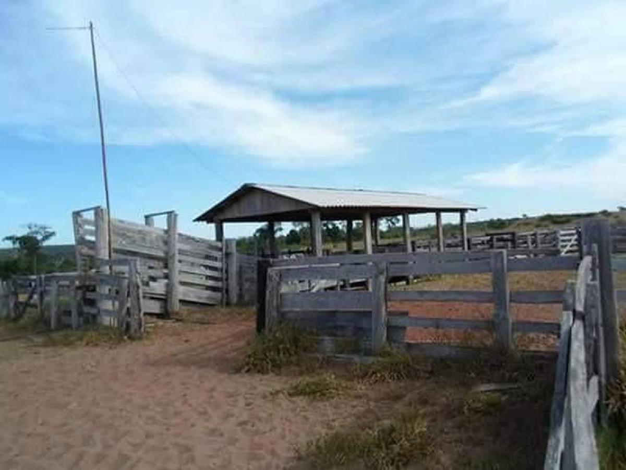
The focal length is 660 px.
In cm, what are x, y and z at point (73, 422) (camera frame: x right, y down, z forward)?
(-250, 196, 690)

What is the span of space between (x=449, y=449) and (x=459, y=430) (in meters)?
0.43

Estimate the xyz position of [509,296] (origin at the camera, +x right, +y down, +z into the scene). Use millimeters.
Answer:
(2167, 680, 7262)

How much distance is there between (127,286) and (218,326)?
7.17 ft

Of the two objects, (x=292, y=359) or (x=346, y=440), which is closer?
(x=346, y=440)

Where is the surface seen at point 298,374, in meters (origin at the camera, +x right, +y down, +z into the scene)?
(-0.18, 1.75, 8.29)

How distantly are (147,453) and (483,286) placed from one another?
1225 centimetres

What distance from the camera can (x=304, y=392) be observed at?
7.33 m

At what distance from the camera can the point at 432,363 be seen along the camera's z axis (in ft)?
24.7

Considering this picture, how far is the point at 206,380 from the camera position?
8.45 metres

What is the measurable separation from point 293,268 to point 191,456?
4169 millimetres

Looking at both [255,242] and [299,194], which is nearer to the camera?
[299,194]

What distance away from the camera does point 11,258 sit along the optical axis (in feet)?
116

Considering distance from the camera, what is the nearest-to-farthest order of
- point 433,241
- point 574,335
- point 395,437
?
point 574,335 < point 395,437 < point 433,241

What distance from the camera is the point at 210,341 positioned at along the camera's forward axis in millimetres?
11820

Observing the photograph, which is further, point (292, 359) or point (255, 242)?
point (255, 242)

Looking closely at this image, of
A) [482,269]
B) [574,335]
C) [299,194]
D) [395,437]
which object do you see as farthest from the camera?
[299,194]

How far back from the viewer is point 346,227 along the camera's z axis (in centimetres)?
2548

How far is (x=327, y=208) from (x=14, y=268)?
2255 cm

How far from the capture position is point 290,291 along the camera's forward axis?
1020cm

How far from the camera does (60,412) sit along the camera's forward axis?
7.38 meters

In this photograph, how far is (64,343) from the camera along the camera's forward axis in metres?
12.9

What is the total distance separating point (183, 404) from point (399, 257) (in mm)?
3149
